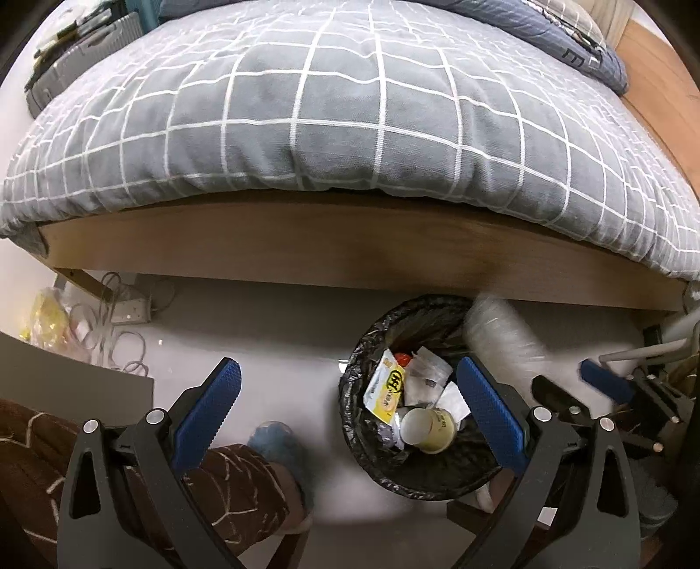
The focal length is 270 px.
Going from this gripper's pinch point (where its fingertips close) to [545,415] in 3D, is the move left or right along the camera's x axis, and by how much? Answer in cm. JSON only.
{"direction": "right", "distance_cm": 6.4}

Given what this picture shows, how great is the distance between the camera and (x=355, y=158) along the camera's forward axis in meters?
0.14

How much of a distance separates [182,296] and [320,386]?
0.42 meters

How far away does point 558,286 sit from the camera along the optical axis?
12.07 inches

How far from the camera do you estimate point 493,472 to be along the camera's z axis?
0.848 ft

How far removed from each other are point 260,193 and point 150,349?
0.61 m

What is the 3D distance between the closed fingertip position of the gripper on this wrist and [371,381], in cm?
30.3

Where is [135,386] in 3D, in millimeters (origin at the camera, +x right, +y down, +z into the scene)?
(-547, 254, 500)

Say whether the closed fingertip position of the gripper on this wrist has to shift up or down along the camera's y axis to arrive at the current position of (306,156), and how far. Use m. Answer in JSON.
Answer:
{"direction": "up", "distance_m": 0.110}

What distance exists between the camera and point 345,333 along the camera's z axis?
23.02 inches

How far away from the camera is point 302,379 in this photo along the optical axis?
54.6 centimetres

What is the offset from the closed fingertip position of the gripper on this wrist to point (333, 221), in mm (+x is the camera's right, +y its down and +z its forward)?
(-12, -91, 93)

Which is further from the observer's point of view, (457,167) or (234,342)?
(234,342)

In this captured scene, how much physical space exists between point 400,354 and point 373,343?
17.4 centimetres

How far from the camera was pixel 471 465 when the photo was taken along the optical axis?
0.29m

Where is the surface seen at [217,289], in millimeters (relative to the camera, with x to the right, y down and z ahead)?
(-322, 5, 613)

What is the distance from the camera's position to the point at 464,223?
0.685 feet

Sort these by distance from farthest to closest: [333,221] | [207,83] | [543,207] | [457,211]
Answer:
[333,221] > [457,211] > [543,207] > [207,83]

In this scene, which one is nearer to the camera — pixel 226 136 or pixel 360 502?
pixel 226 136

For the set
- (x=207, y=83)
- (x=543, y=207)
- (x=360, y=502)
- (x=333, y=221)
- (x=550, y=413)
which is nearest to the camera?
(x=550, y=413)

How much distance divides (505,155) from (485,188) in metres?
0.03

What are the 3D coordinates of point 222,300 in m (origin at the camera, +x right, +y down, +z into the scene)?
(-0.302, 0.030, 0.603)

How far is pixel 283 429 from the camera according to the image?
484 millimetres

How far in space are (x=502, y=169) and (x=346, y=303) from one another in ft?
1.63

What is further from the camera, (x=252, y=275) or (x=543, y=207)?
(x=252, y=275)

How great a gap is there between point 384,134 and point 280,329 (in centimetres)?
51.5

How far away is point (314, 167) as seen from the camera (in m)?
0.14
